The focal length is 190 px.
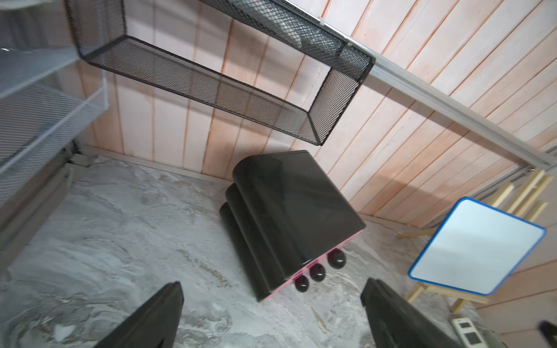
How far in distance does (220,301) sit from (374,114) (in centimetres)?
50.1

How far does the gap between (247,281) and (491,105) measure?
66.7cm

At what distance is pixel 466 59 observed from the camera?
39.0 cm

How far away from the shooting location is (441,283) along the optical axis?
0.478 metres

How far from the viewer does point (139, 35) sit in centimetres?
31.8

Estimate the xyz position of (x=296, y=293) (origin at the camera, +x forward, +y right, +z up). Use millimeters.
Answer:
(410, 49, -228)

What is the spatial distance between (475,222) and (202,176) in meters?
0.639

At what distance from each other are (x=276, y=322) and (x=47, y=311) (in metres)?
0.340

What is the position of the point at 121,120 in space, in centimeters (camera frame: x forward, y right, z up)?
(41.5, -32.2, 11.5)

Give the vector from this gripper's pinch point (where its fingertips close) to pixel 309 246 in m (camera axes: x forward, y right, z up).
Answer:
(0.182, 0.051, -0.040)

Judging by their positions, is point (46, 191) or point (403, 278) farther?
point (403, 278)

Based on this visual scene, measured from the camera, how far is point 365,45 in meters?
0.364

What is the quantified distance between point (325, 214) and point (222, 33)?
0.335 meters

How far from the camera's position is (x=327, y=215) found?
0.329m

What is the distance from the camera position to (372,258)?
22.06 inches

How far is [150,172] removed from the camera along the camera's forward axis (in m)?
0.464

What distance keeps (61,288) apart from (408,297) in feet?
2.316

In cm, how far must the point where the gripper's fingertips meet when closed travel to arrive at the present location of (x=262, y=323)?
32.5

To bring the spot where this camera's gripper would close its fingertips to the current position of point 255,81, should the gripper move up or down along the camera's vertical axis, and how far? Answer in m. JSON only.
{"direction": "up", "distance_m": 0.229}

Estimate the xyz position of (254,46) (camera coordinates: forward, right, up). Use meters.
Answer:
(0.345, -0.033, 0.218)

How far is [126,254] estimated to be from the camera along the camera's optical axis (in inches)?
13.50

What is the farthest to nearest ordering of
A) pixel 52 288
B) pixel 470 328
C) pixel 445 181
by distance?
pixel 445 181 → pixel 470 328 → pixel 52 288

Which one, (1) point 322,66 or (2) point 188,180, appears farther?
(2) point 188,180

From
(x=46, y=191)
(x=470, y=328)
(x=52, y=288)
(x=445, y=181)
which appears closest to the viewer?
(x=52, y=288)

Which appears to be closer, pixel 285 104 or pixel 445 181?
pixel 285 104

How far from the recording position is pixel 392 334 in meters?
0.076

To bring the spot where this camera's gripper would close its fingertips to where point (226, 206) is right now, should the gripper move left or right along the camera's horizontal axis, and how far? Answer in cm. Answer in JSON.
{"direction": "left", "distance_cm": 9.9}
